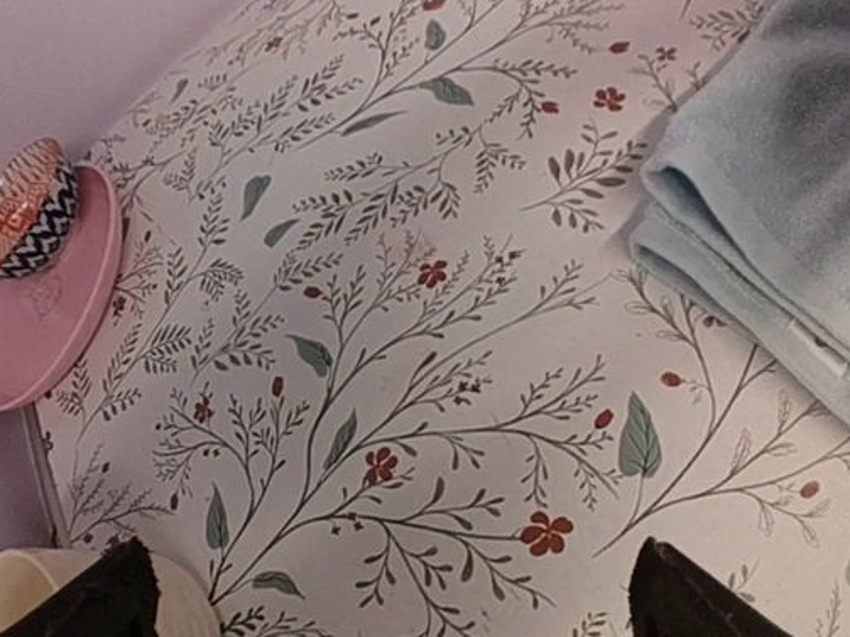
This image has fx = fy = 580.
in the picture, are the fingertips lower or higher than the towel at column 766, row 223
In the picture, the fingertips appear lower than the towel at column 766, row 223.
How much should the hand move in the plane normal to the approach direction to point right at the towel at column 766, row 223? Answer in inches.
Shift 5.9 in to the right and 1.1 in up.
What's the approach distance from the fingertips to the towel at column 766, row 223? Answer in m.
0.127 m more.
